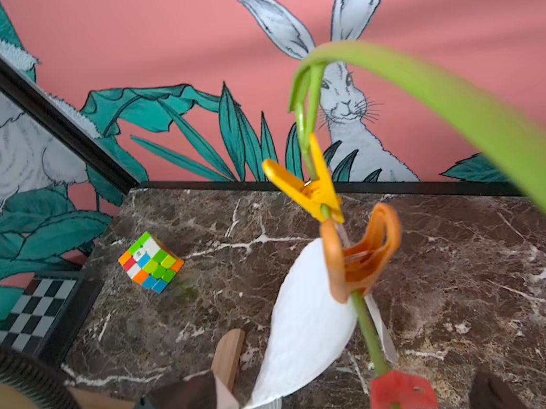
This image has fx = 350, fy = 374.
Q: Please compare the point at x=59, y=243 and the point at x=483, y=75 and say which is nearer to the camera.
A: Comparing how far the point at x=59, y=243 and the point at x=483, y=75 are from the camera, the nearer is the point at x=483, y=75.
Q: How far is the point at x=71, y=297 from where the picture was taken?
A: The depth of the point at x=71, y=297 is 62.5 centimetres.
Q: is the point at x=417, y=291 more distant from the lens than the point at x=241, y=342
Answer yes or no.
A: no
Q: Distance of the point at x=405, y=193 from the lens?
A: Looking through the camera, the point at x=405, y=193 is about 48.8 centimetres away.
